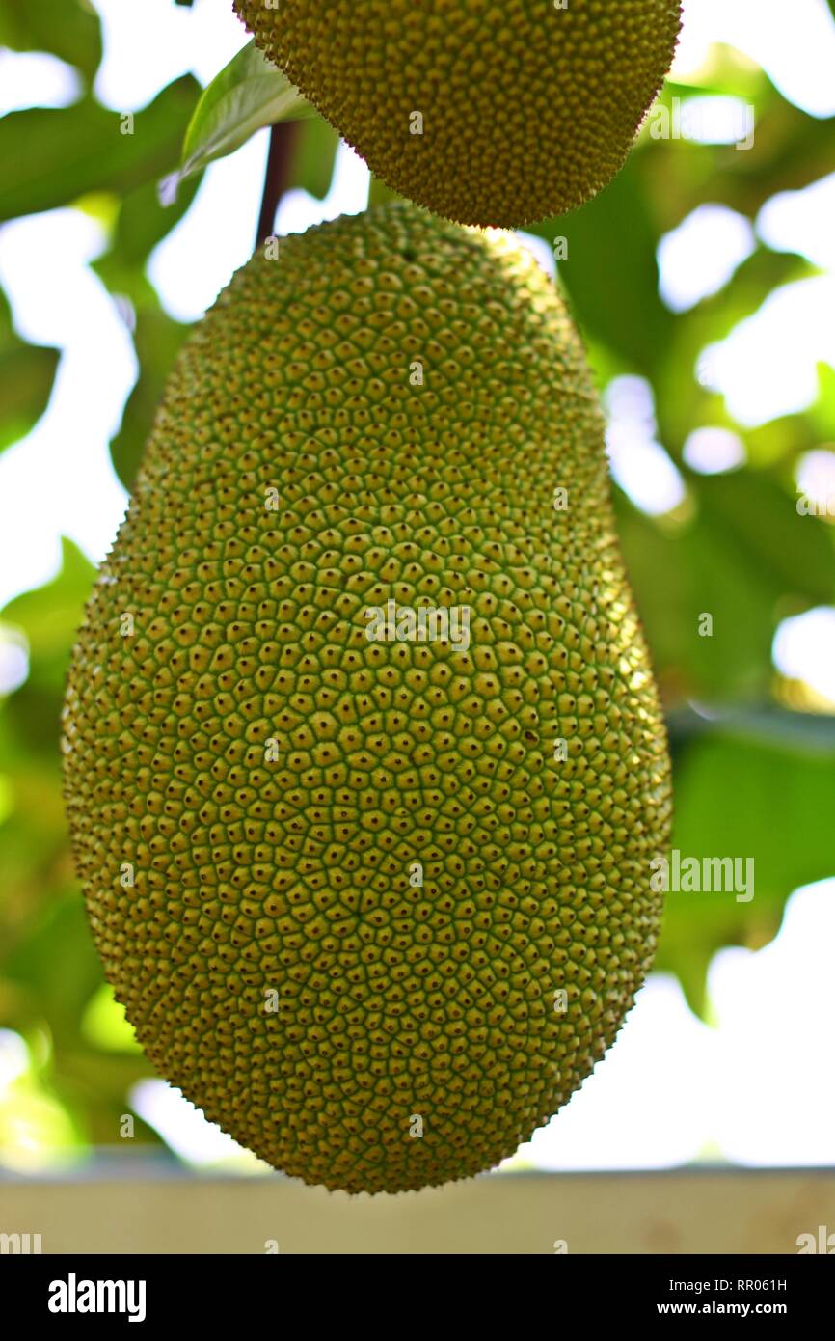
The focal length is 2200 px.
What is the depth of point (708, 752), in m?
1.195
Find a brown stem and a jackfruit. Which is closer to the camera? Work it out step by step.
Brown stem: at (275, 175), depth ≈ 96.1 cm
Jackfruit: at (371, 712), depth ≈ 83.6 cm
Comparison: 83.6 < 96.1
Closer to the camera: jackfruit
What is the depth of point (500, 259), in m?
0.978
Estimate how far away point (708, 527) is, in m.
1.418
